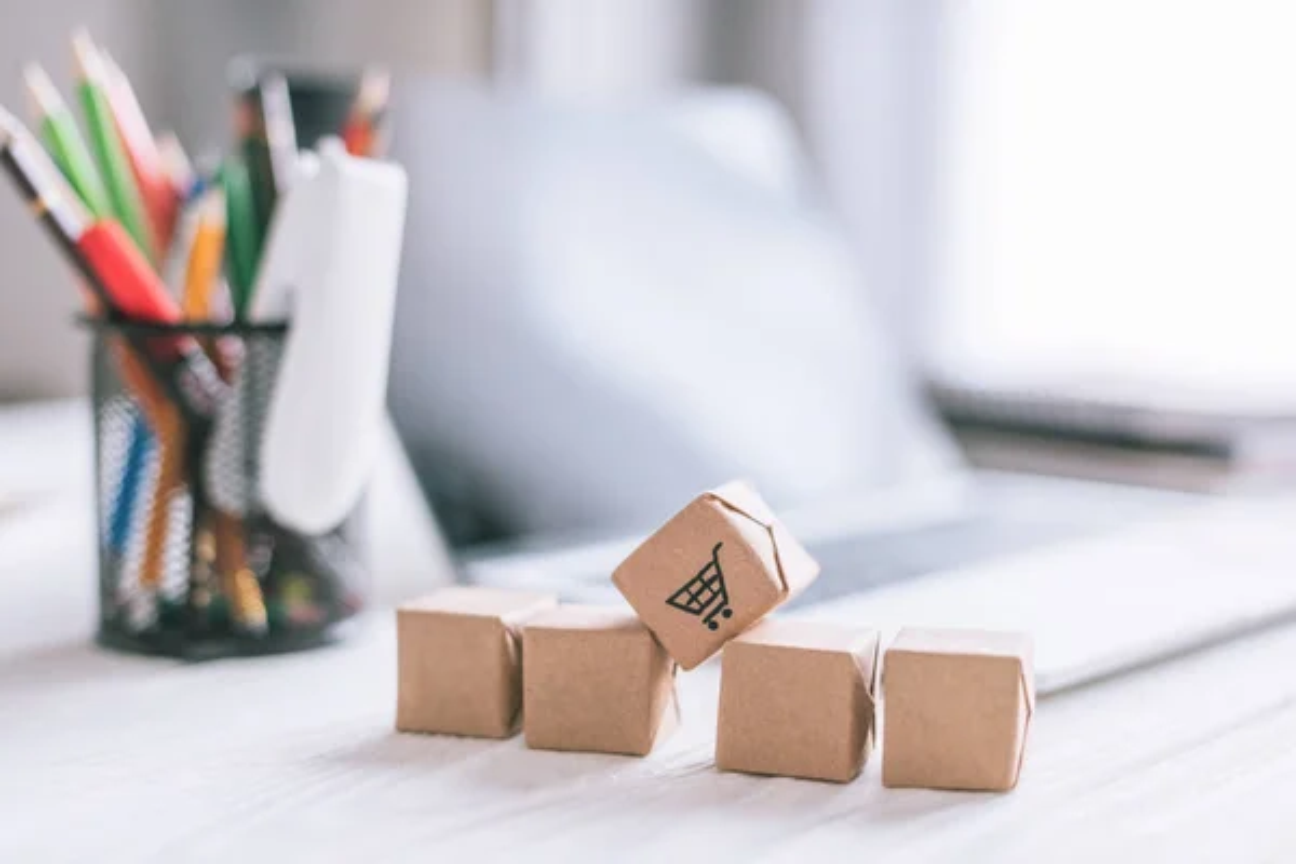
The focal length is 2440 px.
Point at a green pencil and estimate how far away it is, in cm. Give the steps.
Pixel: (109, 143)
Opposite edges: (76, 33), (152, 260)
Span in pixels = √((152 - 76)² + (260 - 33)²) = 239 px
Physical span ≈ 6.8 cm
Depth = focal length × physical span / span in pixels = 2440 × 6.8 / 239 = 69.4 cm
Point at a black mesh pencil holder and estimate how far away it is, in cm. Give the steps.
Pixel: (201, 502)
Opposite edges: (145, 325), (253, 653)
Span in pixels = √((253 - 145)² + (653 - 325)²) = 345 px
Physical span ≈ 9.6 cm
Depth = focal length × physical span / span in pixels = 2440 × 9.6 / 345 = 67.9 cm
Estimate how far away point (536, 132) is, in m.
0.946
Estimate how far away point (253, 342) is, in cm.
66.8
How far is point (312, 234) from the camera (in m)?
0.648
